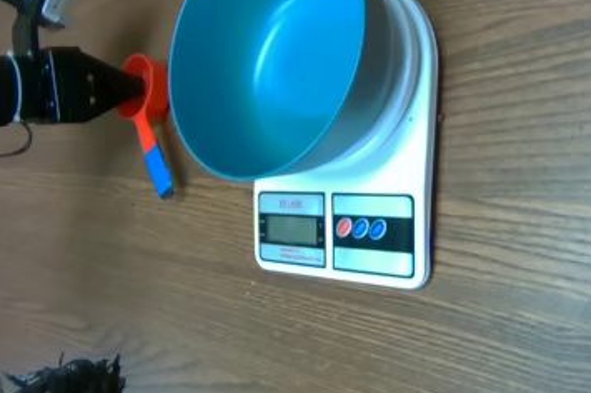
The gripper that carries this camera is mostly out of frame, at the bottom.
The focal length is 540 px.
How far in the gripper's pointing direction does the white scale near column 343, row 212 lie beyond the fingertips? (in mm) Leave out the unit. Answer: 272
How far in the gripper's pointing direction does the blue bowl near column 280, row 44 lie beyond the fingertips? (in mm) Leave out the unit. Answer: 341
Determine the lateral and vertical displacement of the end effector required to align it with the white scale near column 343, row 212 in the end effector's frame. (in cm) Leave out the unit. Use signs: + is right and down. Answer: [-1.8, 10.1]
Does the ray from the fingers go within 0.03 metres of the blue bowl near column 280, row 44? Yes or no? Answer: No.
